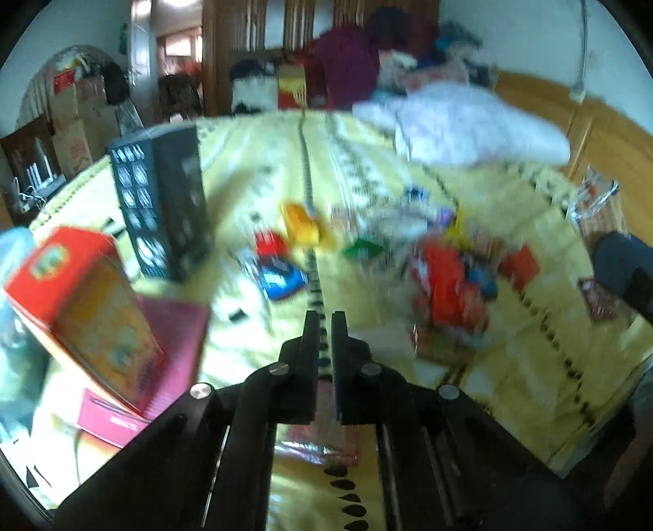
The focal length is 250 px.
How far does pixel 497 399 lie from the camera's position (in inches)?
7.29

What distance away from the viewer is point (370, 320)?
0.28m

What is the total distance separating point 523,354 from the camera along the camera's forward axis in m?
0.23

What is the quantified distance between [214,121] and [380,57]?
113.8 centimetres

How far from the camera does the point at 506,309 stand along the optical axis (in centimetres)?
28.8

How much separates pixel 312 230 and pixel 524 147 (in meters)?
0.81

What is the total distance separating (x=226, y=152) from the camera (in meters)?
0.64

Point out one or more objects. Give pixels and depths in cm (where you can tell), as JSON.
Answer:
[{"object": "tall black box", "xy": [163, 200], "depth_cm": 22.9}, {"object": "yellow bed cover", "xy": [530, 367]}, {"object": "thin red snack pack", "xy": [322, 437], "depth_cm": 17.2}, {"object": "white pillow", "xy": [469, 126], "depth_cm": 62.6}, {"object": "pink box", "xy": [175, 360], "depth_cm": 20.2}]

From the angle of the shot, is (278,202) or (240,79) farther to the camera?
(240,79)

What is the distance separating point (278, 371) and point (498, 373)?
10.67 inches

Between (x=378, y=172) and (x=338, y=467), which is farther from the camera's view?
(x=378, y=172)

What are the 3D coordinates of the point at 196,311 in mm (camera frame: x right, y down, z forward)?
(-143, 59, 254)

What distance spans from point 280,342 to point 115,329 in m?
0.17

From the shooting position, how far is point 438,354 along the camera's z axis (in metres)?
0.23

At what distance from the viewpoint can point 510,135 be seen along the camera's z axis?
578mm

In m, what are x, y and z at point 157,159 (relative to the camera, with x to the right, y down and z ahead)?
(-0.171, -0.104, 0.203)

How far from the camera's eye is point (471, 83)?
995mm
